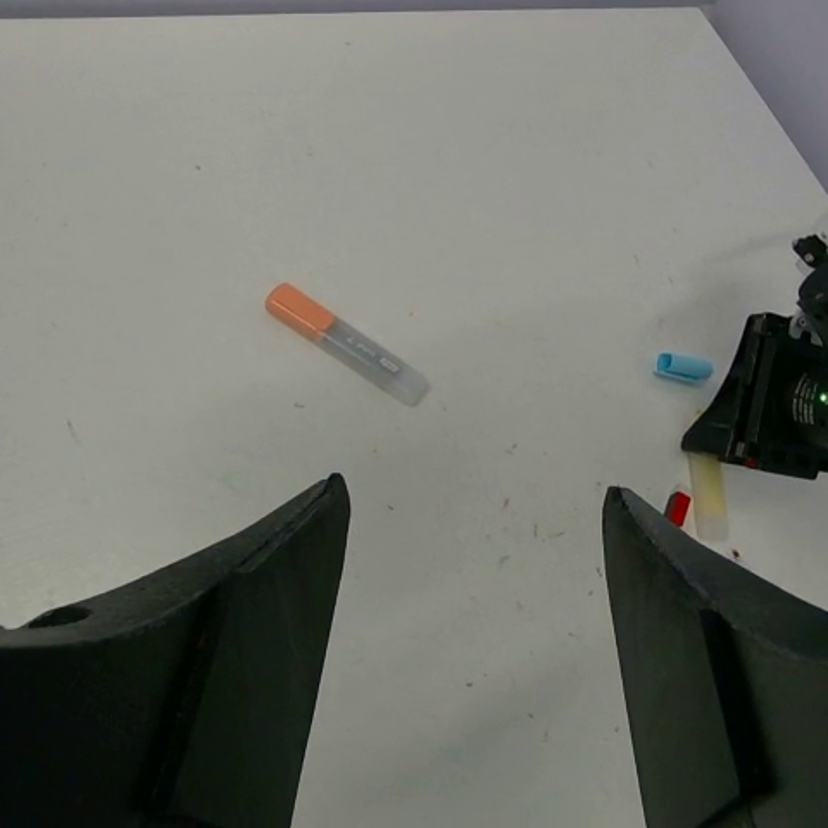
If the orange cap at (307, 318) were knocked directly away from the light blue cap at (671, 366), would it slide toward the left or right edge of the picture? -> Left
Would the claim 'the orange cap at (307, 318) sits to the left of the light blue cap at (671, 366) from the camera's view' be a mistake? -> No
